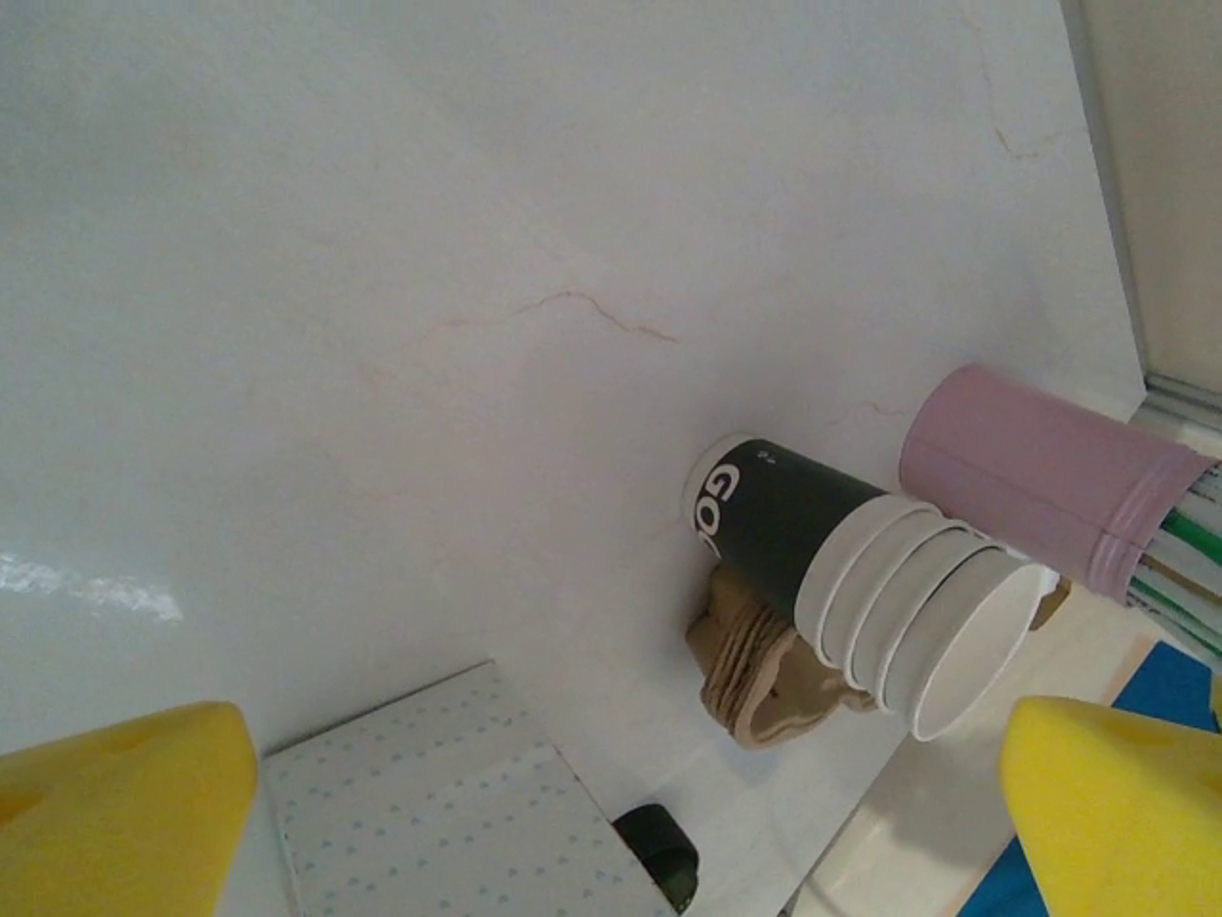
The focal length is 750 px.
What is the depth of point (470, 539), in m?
0.33
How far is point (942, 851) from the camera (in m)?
0.80
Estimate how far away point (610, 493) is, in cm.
37.1
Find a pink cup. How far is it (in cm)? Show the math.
Position in the image: (1062, 482)
Opposite edges: (925, 405), (1156, 527)
Span in the image = sqrt((1156 - 925)**2 + (527 - 405)**2) = 261 px
Real span ~ 15.3 cm
Distance = focal length * real span / span in the image = 750 * 15.3 / 261 = 44.0 cm
